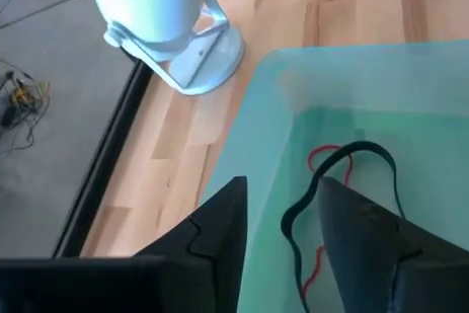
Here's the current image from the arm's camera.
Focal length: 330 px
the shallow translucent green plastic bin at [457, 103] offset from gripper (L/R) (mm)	right by 134
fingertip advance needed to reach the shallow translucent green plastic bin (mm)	130
